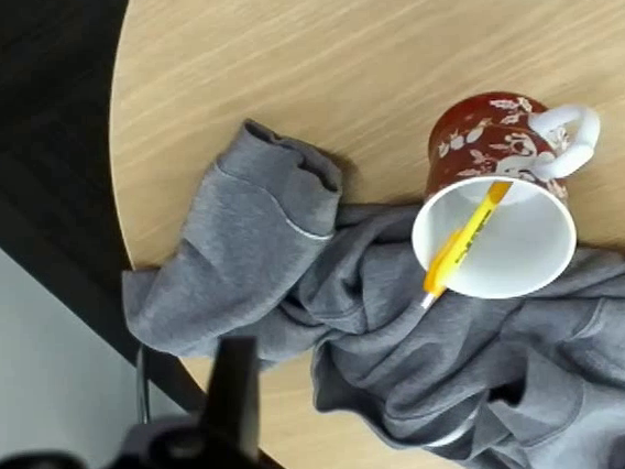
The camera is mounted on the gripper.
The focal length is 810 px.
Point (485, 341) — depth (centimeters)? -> The camera is separated from point (485, 341) by 56.5 centimeters.
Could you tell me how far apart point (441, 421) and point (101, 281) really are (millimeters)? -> The 3D distance between point (441, 421) and point (101, 281) comes to 1380 millimeters.
